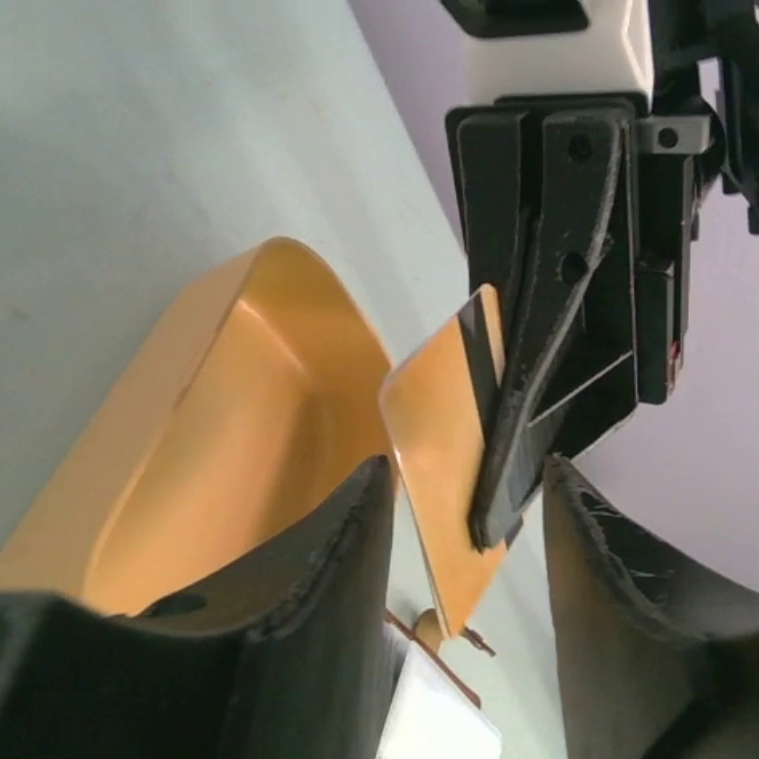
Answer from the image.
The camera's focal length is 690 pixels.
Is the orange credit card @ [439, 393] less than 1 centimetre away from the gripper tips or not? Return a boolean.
False
